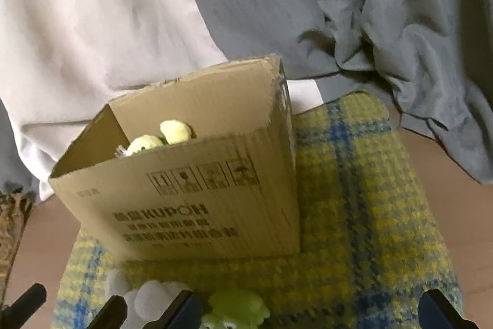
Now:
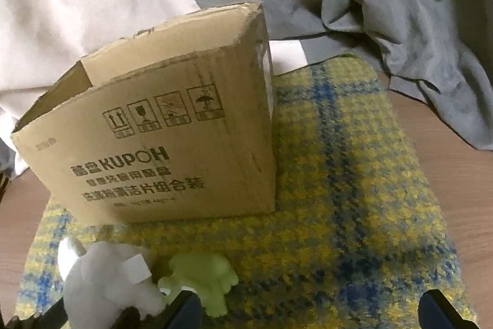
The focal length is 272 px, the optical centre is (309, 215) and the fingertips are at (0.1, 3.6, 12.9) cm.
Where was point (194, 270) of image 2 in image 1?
[233, 307]
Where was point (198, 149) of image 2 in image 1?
[235, 207]
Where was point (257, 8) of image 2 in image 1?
[278, 69]
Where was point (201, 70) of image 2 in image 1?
[238, 147]
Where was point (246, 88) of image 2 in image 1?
[277, 160]
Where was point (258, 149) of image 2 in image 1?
[286, 205]
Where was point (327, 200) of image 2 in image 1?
[346, 242]
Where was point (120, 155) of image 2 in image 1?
[163, 208]
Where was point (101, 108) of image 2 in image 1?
[145, 170]
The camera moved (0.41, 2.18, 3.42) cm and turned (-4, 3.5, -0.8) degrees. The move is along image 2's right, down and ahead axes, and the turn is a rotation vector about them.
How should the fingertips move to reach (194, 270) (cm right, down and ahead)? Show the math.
In image 1: (233, 307)
Lens distortion: too large to triangulate
Depth by eye ≈ 18.0 cm
Right of the camera ≈ -8.3 cm
Down from the camera ≈ 3.9 cm
Offset = (right, down, depth) - fingertips = (-8.3, 3.9, 18.0) - (0.1, 3.6, 12.9) = (-8.4, 0.3, 5.1) cm
Between the fingers? no
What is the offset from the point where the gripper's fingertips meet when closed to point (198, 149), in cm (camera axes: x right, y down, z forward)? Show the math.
In image 1: (235, 207)
Lens distortion: too large to triangulate
Depth by eye ≈ 16.3 cm
Right of the camera ≈ -7.3 cm
Down from the camera ≈ -4.3 cm
Offset = (right, down, depth) - fingertips = (-7.3, -4.3, 16.3) - (0.1, 3.6, 12.9) = (-7.4, -7.9, 3.4) cm
Between the fingers? no
